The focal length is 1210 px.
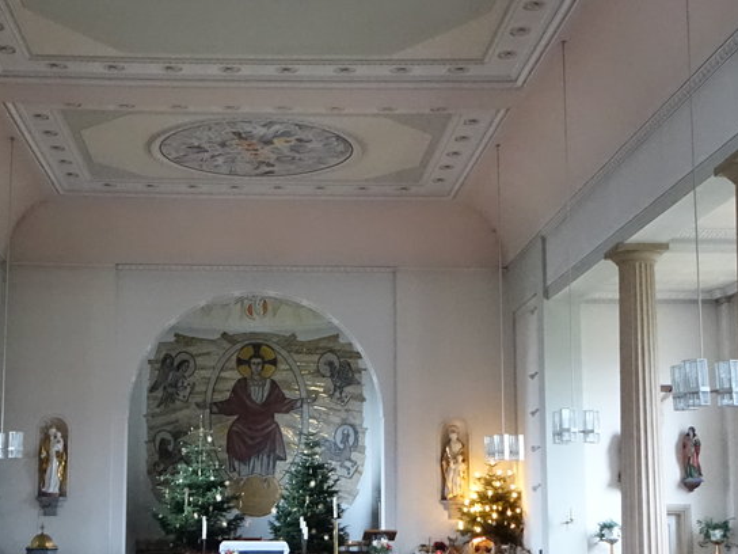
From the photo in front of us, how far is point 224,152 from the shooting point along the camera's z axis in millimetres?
18481

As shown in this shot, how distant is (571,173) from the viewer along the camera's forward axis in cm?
1684

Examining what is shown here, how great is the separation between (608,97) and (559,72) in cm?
77

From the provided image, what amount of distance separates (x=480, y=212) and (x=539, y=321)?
293 centimetres

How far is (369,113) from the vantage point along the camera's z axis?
52.5ft

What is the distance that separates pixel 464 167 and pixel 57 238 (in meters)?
7.17

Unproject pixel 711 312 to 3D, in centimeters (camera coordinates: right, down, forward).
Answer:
(621, 68, 2265)

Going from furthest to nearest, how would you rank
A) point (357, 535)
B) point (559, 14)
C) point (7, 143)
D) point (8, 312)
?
1. point (357, 535)
2. point (8, 312)
3. point (7, 143)
4. point (559, 14)

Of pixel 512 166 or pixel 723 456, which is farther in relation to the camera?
pixel 723 456

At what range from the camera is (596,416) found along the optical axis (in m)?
15.4

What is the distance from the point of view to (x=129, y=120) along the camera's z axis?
663 inches

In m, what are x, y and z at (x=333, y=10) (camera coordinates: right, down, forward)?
(-0.40, -2.87, 13.24)

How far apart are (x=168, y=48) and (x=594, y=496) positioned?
10426 mm

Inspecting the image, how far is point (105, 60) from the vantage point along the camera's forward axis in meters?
14.2

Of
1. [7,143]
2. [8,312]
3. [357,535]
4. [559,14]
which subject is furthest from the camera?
[357,535]

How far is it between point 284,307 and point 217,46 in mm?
12913

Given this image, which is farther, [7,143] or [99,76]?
[7,143]

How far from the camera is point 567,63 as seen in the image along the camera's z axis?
47.9ft

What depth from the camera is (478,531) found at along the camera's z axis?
1969cm

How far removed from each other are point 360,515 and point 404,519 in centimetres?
500

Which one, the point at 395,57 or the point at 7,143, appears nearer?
the point at 395,57

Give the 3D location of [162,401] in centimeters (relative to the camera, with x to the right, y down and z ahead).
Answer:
(-450, 270, 2591)

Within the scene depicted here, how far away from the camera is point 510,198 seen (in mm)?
19651
